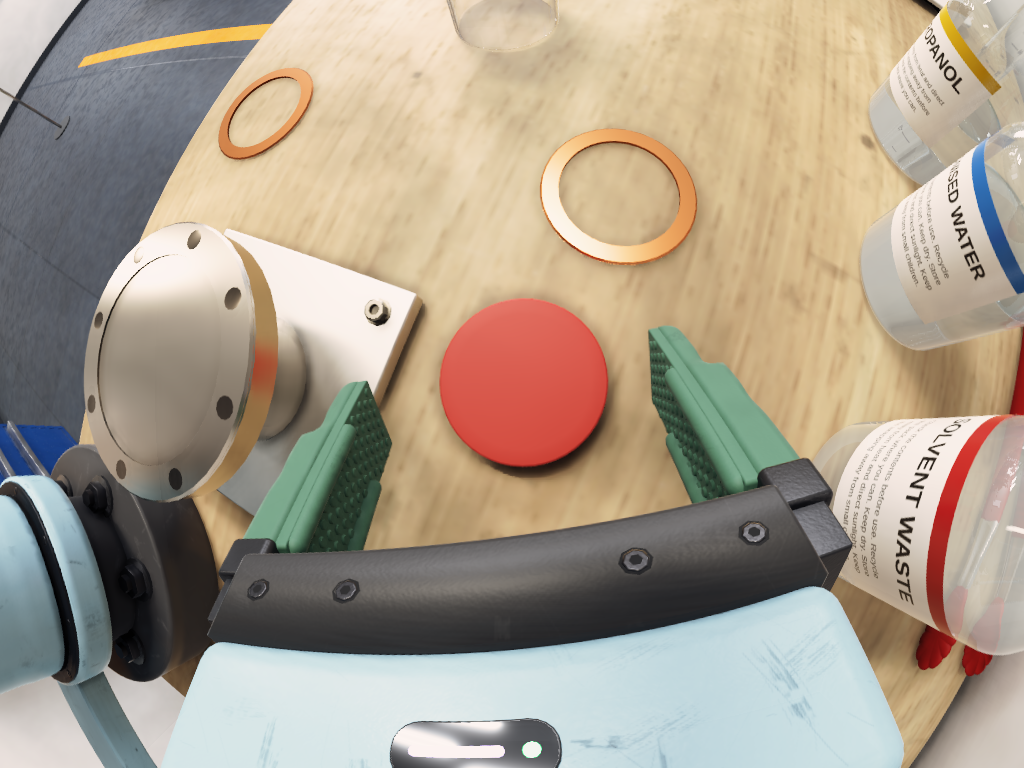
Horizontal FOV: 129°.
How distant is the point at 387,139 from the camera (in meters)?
0.23

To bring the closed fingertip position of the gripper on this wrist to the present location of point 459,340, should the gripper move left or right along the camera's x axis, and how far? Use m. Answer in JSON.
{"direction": "left", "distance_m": 0.023}

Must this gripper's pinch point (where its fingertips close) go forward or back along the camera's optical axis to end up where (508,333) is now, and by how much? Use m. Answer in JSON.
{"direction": "forward", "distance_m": 0.045}

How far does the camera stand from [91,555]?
14.7cm

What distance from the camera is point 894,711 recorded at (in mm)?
167

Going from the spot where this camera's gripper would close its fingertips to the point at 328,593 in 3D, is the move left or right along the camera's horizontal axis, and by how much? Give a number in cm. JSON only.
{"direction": "left", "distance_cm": 2.8}

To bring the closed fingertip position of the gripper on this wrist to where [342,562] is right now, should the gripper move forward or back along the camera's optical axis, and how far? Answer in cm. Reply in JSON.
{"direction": "back", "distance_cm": 8.7}

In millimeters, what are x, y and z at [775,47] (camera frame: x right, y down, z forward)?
(180, -230, 214)

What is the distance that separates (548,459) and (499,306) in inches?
2.76

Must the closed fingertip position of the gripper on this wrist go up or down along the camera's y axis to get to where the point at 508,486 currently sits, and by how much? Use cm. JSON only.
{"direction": "down", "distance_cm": 4.6}

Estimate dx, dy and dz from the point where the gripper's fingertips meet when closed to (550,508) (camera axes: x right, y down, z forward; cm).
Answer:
(1.8, 5.6, 5.2)

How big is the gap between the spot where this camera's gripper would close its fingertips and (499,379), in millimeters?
44

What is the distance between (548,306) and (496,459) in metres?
0.07

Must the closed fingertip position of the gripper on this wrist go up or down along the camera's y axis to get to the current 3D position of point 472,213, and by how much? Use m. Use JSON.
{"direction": "up", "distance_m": 0.090}

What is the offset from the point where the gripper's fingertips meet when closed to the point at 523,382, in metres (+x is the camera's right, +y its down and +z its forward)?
(0.005, -0.003, 0.042)

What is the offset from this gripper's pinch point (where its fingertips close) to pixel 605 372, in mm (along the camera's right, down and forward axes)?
(40, -7, 39)

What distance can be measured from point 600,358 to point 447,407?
7.0 cm

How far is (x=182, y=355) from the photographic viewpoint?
0.455ft

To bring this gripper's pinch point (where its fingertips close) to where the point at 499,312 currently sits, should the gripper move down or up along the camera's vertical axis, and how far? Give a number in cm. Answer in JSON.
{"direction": "up", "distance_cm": 3.4}

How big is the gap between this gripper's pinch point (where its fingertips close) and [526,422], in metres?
0.04
